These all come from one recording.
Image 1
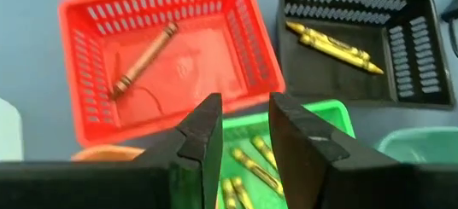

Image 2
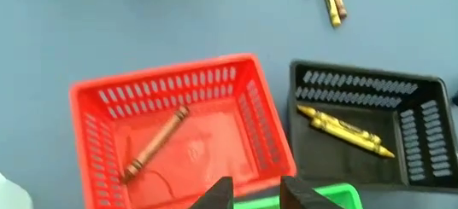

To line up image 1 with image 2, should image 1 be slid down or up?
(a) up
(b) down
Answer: (b)
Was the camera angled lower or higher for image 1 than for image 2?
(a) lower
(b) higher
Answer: (a)
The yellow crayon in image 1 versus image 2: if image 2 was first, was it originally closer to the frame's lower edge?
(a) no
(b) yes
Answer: (b)
